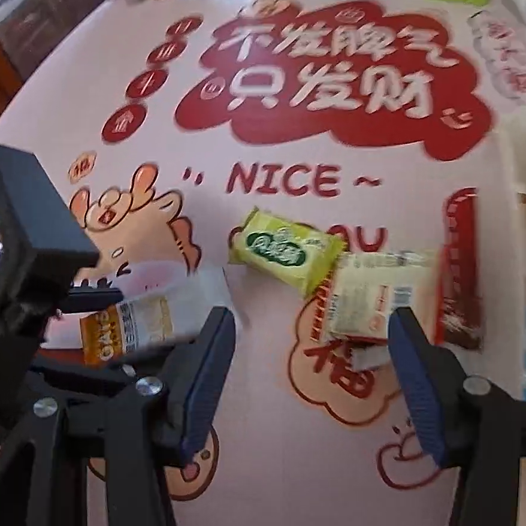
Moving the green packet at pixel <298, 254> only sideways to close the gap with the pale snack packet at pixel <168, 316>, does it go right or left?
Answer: Left.
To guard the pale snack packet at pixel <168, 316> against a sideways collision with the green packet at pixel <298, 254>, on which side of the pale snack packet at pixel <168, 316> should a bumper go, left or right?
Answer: Right.
